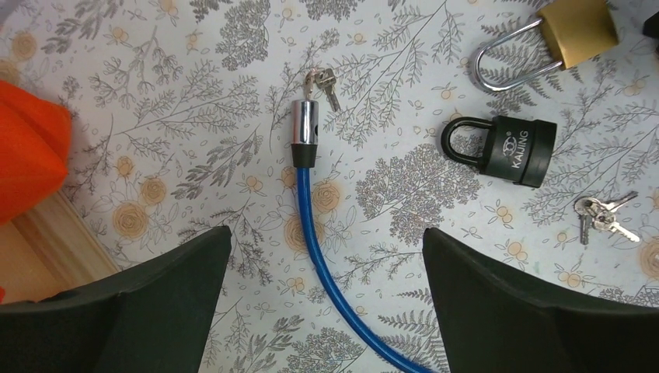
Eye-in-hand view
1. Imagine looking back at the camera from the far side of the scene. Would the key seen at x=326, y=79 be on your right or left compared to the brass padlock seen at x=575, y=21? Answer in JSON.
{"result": "right"}
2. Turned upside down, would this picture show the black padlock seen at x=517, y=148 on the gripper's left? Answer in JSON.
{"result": "yes"}
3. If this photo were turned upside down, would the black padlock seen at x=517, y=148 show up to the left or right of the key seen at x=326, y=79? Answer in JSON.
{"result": "left"}
